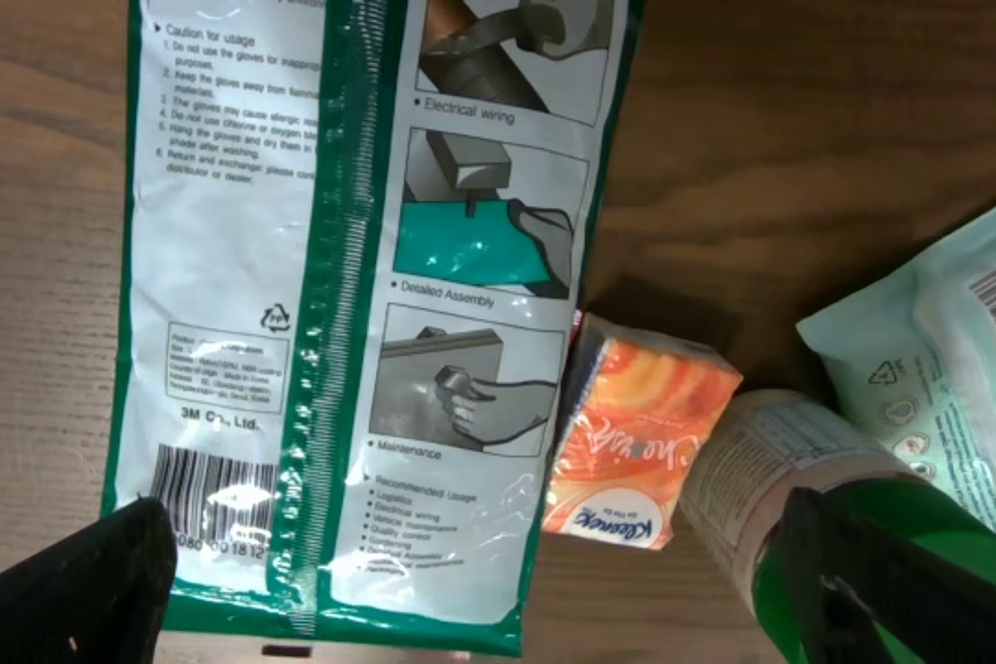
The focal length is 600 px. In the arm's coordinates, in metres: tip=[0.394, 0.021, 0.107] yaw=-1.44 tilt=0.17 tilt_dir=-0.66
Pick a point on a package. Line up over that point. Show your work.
Package: at (936, 343)
Where the gripper would land: (433, 367)
Gap right in the image ≈ 0.174 m
Gap up in the image ≈ -0.005 m, ignoring height (the point only appears above the landing spot because of the viewpoint)
Image right, in the arm's axes = (cos(yaw), sin(yaw)) = (cos(-1.44), sin(-1.44)) = (0.130, -0.991)
Image up, in the arm's axes = (-sin(yaw), cos(yaw)) = (0.991, 0.130)
Move = gap right · image right + gap up · image up = 0.174 · (0.130, -0.991) + (-0.005) · (0.991, 0.130) = (0.018, -0.173) m
New position = tip + move = (0.394, 0.021) + (0.018, -0.173) = (0.412, -0.152) m
Distance to move = √(0.018² + (-0.173)²) = 0.174 m
Lined up before the move (within 0.02 m)? 0.174 ≥ 0.02, so no
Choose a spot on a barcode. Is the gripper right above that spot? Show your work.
Barcode: at (214, 489)
Where the gripper would land: (433, 367)
Gap right in the image ≈ -0.065 m
Gap up in the image ≈ -0.038 m
Image right, in the arm's axes = (cos(yaw), sin(yaw)) = (cos(-1.44), sin(-1.44)) = (0.130, -0.991)
Image up, in the arm's axes = (-sin(yaw), cos(yaw)) = (0.991, 0.130)
Move = gap right · image right + gap up · image up = -0.065 · (0.130, -0.991) + (-0.038) · (0.991, 0.130) = (-0.046, 0.059) m
New position = tip + move = (0.394, 0.021) + (-0.046, 0.059) = (0.348, 0.080) m
Distance to move = √((-0.046)² + 0.059²) = 0.075 m
Lined up (within 0.02 m)? 0.075 ≥ 0.02, so no
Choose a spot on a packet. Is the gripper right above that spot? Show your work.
Packet: at (345, 316)
Where the gripper would land: (433, 367)
Gap right in the image ≈ -0.024 m
Gap up in the image ≈ 0.014 m
Image right, in the arm's axes = (cos(yaw), sin(yaw)) = (cos(-1.44), sin(-1.44)) = (0.130, -0.991)
Image up, in the arm's axes = (-sin(yaw), cos(yaw)) = (0.991, 0.130)
Move = gap right · image right + gap up · image up = -0.024 · (0.130, -0.991) + 0.014 · (0.991, 0.130) = (0.011, 0.026) m
New position = tip + move = (0.394, 0.021) + (0.011, 0.026) = (0.405, 0.047) m
Distance to move = √(0.011² + 0.026²) = 0.028 m
Lined up (within 0.02 m)? 0.028 ≥ 0.02, so no
